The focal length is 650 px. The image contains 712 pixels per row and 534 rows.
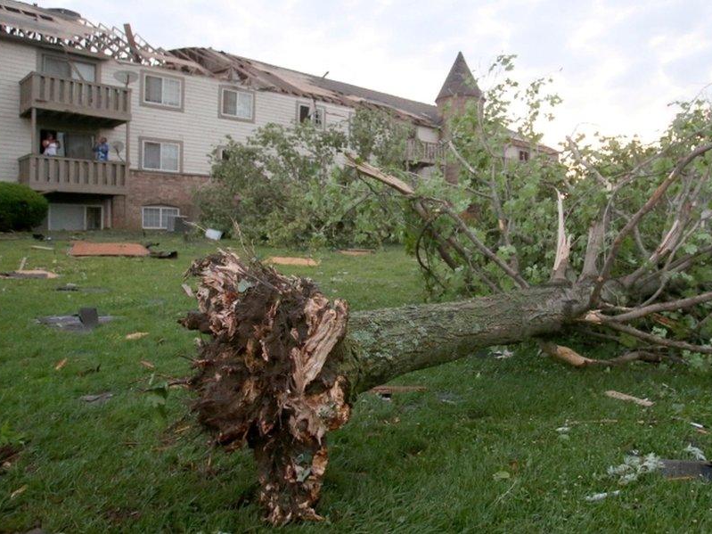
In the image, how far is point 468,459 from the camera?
3205 millimetres

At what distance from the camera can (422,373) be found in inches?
198

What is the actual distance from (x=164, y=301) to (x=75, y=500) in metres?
5.00

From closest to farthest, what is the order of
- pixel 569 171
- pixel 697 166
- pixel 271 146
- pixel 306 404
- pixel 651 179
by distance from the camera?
pixel 306 404
pixel 697 166
pixel 651 179
pixel 569 171
pixel 271 146

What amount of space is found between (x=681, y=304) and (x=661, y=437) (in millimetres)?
1449

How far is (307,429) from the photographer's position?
2634 mm

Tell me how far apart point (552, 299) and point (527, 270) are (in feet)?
1.46

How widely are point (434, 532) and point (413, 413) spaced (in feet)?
4.90

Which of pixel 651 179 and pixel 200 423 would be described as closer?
pixel 200 423

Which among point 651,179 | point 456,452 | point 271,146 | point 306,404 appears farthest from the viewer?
point 271,146

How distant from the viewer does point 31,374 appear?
4.62 m

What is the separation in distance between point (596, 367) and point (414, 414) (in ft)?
6.46

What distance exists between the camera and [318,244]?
6126 millimetres

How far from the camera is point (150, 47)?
21934 mm

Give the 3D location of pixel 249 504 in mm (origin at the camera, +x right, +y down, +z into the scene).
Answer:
(-461, 1024, 2849)

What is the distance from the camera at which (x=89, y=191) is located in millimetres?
19468

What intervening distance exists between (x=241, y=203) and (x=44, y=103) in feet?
21.1

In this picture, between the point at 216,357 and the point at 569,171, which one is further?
the point at 569,171

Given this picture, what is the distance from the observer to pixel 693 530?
98.2 inches

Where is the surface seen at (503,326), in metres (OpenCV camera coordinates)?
(0.99, 0.40, 4.38)

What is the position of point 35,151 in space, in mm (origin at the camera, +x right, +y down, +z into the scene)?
(-9174, -3317, 19096)

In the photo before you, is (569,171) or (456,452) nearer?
(456,452)

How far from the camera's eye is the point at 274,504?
2.68 metres
